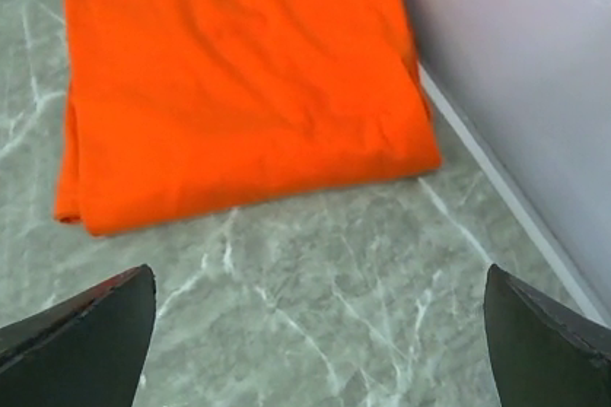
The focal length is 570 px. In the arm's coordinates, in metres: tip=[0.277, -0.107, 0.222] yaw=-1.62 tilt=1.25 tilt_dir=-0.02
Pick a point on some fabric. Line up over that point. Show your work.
Fabric: pixel (226, 91)
Spot straight below the gripper: (358, 371)
Error right in the picture ≈ -0.087 m
Error up in the picture ≈ 0.181 m
Picture right, in the arm's axes = (cos(yaw), sin(yaw)) = (cos(-1.62), sin(-1.62)) = (-0.049, -0.999)
Picture up, in the arm's axes = (-sin(yaw), cos(yaw)) = (0.999, -0.049)
Move = error right · picture right + error up · picture up = -0.087 · (-0.049, -0.999) + 0.181 · (0.999, -0.049) = (0.185, 0.078) m
New position = tip + move = (0.277, -0.107) + (0.185, 0.078) = (0.462, -0.029) m
Length of the move = √(0.185² + 0.078²) = 0.201 m
Lined up before moving (within 0.02 m)? 0.201 ≥ 0.02, so no
